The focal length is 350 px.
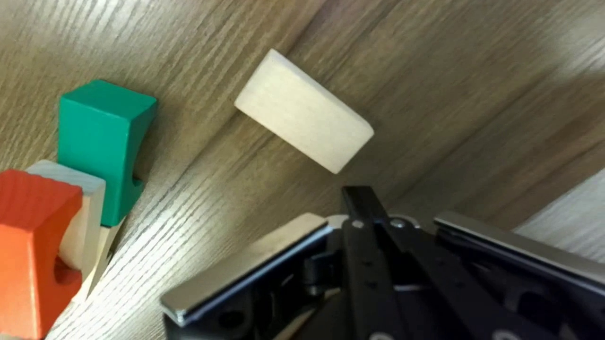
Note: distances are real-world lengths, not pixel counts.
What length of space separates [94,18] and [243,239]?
0.135m

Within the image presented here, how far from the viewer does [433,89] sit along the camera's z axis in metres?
0.165

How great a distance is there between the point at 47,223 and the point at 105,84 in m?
0.070

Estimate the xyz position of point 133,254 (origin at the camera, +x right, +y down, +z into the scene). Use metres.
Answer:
(-0.107, 0.053, 0.219)

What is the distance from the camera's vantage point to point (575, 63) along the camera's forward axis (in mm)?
158

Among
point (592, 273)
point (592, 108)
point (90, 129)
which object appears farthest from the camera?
point (592, 108)

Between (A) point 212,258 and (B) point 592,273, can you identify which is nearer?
(B) point 592,273

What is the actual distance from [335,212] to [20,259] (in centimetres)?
14.2

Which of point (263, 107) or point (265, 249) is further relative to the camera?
point (263, 107)

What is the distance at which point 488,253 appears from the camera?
11.3 cm

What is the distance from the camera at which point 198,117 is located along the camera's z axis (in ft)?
0.570

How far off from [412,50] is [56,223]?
0.531ft

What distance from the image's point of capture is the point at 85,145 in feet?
0.490

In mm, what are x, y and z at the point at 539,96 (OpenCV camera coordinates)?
(113, -36, 166)

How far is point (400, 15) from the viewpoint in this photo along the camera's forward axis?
0.150m

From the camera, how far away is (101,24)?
0.153 metres

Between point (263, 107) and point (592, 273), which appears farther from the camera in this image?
point (263, 107)

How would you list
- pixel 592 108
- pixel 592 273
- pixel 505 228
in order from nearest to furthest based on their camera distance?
pixel 592 273 < pixel 592 108 < pixel 505 228

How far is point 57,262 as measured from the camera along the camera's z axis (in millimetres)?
152

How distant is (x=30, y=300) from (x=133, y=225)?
78 mm

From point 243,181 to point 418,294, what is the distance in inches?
4.76

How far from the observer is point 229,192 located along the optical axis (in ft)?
0.641

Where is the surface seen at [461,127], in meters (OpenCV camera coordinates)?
(0.079, -0.022, 0.174)
